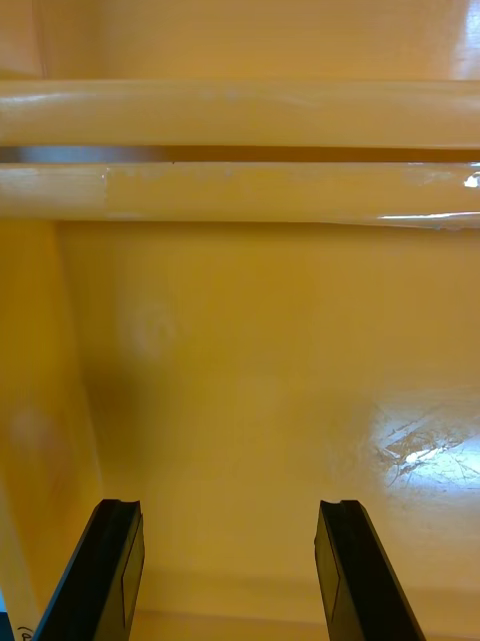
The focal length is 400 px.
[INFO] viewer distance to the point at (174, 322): 191mm
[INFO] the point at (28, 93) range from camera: 98mm
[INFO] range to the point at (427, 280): 175mm
